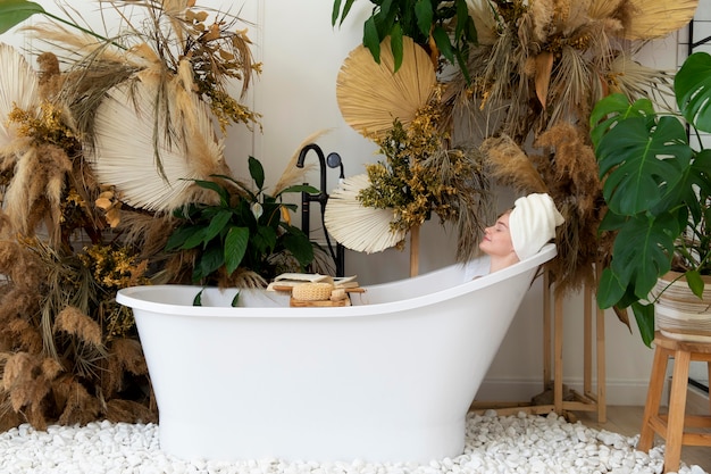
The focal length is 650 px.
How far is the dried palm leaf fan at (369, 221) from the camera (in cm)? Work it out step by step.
Edge pixels: (339, 182), (384, 250)
Physical size ≈ 30.4 cm
Size in the image = √((384 - 339)² + (250 - 182)²) = 82 px
Depth = focal length · physical size / size in the image = 650 · 30.4 / 82 = 241.0 cm
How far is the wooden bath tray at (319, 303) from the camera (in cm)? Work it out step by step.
Edge pixels: (289, 302), (350, 302)
Physical size ≈ 19.2 cm
Size in the image = 350 - 289 = 61 px
Depth = focal length · physical size / size in the image = 650 · 19.2 / 61 = 204.6 cm
